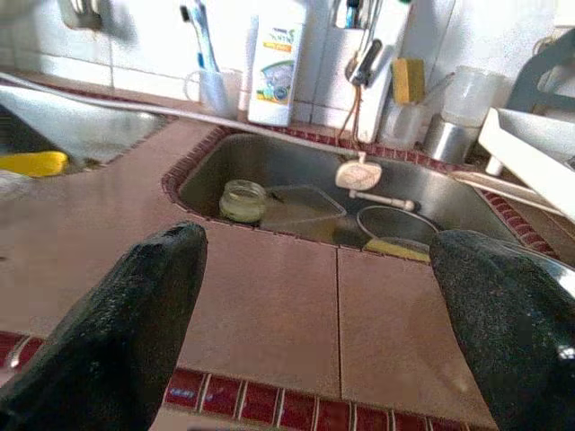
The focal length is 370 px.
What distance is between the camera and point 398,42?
0.55 m

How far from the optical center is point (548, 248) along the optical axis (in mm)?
387

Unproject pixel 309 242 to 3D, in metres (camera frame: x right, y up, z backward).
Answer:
(0.020, -0.028, -0.311)

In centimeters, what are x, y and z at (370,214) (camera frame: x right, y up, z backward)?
(14.1, -0.7, -60.7)

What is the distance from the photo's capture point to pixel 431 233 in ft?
1.89

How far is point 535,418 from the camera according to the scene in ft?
0.21

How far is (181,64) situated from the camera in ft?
2.15

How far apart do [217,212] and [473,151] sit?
439mm

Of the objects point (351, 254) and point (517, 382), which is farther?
point (351, 254)

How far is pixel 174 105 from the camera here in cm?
64.2

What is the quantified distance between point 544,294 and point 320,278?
0.21 metres

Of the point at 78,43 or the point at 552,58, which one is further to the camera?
the point at 78,43

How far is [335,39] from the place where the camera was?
23.84 inches

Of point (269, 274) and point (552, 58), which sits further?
point (552, 58)

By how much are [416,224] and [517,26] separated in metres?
0.35

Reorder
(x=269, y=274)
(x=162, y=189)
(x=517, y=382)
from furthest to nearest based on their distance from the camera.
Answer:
(x=162, y=189), (x=269, y=274), (x=517, y=382)

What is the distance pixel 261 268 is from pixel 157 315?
203mm

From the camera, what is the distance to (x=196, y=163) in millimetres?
449

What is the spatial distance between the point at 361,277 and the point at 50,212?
25.6 centimetres

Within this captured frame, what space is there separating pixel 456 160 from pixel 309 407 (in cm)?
53.2

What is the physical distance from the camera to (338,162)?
0.61 meters

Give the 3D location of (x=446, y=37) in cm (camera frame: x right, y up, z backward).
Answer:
(26.4, 28.4, -59.3)

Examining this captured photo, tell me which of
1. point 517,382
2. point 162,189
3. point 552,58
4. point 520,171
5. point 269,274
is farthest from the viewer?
point 552,58
